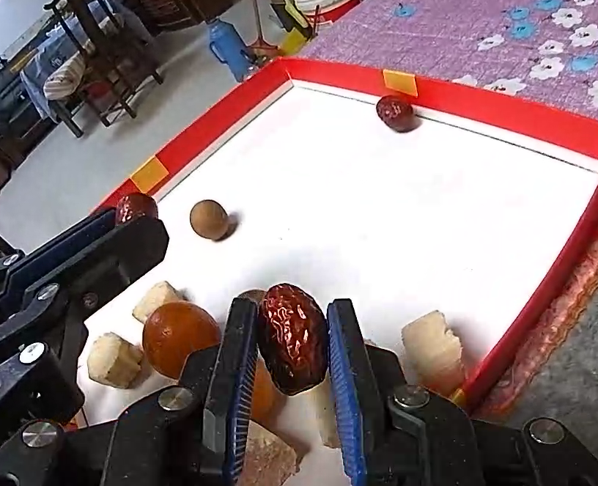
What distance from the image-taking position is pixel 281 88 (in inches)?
13.40

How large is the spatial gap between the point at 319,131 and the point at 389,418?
231mm

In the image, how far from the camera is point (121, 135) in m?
2.75

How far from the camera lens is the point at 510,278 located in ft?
0.54

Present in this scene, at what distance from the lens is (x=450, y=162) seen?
0.22 meters

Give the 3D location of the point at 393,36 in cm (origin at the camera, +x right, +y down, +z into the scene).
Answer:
(7.6, -16.3, 32.7)

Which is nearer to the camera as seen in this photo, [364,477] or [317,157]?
[364,477]

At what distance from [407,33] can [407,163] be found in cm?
15.6

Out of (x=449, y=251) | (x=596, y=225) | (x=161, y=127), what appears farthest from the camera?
(x=161, y=127)

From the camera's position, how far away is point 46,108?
294.7 centimetres

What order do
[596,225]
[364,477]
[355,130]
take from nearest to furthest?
[364,477] < [596,225] < [355,130]

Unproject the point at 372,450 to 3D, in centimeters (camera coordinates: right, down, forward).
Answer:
(1.3, 3.7, 7.4)

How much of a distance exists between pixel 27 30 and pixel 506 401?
539.8cm

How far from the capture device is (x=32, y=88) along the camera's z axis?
282.9cm

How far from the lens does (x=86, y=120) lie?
3391 mm

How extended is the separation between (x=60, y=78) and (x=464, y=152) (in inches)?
115.38

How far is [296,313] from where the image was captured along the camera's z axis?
11.9 cm

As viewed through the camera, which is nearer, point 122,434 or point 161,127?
point 122,434

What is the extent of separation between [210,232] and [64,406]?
6.41 inches

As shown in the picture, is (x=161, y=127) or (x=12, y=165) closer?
(x=161, y=127)

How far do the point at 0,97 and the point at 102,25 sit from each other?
179.3cm

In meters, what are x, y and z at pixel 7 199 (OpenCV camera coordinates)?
(-2.558, -0.321, 3.367)

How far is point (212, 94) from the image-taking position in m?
2.40
